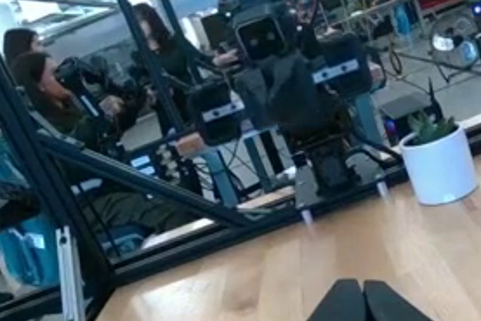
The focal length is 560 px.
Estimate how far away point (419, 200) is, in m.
0.669
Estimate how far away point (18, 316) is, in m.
0.810
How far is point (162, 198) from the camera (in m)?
0.764
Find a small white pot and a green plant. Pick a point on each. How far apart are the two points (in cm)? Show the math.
Small white pot: at (440, 160), depth ≈ 62.4 cm
Green plant: at (428, 129), depth ≈ 66.0 cm
Difference across the image ≈ 4.0 cm
Depth difference = 66.0 - 62.4 = 3.6 cm
Distance = √(difference across the image² + depth difference²) = √(4.0² + 3.6²) = 5.4 cm
